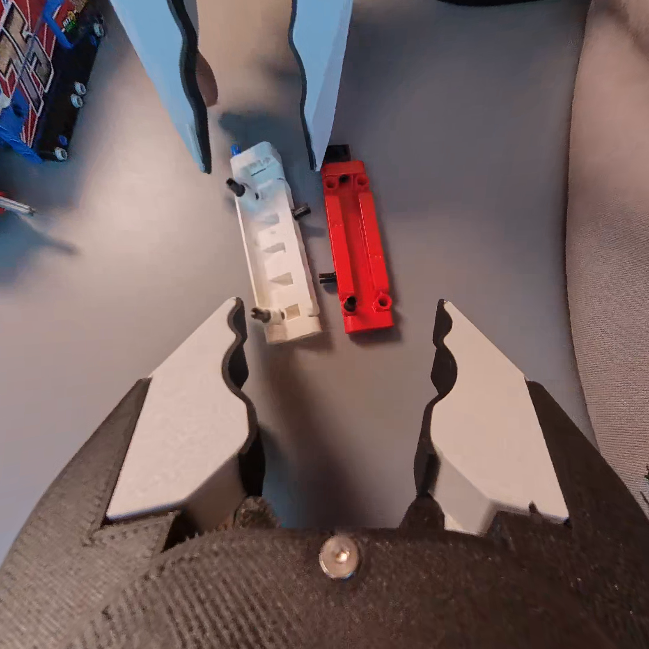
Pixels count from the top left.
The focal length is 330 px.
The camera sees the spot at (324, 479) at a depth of 14.3 centimetres.
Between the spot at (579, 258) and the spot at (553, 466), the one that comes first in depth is the spot at (553, 466).
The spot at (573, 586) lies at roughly 4.8 centimetres from the camera.
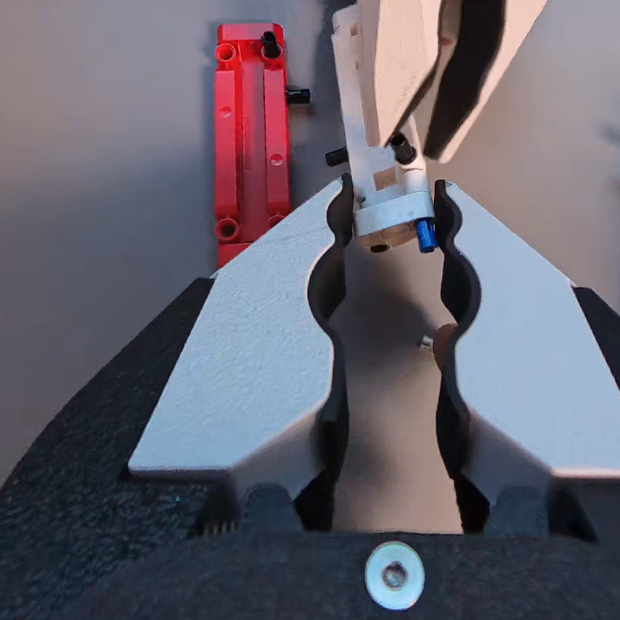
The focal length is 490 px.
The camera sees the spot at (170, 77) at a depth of 17.9 centimetres.
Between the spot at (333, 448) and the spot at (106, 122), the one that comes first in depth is the spot at (333, 448).
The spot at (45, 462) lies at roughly 7.5 centimetres from the camera.
